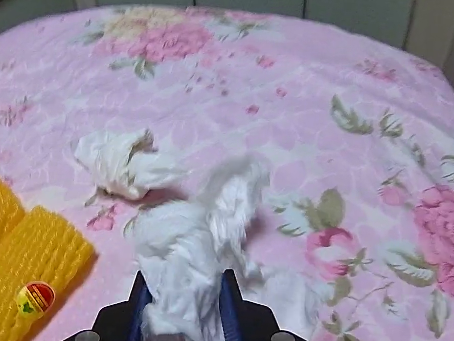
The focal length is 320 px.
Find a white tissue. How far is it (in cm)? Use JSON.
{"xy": [124, 165], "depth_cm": 16.5}
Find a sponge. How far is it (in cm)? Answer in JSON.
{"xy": [44, 251], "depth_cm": 13.8}
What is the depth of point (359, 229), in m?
0.147
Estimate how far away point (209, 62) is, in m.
0.259
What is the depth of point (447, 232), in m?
0.135
